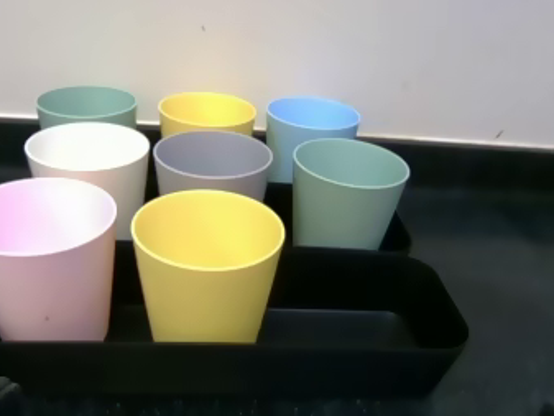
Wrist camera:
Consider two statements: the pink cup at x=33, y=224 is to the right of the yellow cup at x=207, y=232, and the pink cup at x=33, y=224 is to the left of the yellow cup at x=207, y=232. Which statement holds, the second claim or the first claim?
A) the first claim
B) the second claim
B
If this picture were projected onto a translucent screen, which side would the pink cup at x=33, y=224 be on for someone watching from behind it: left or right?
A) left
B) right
B
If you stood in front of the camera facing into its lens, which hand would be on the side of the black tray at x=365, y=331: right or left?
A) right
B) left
B
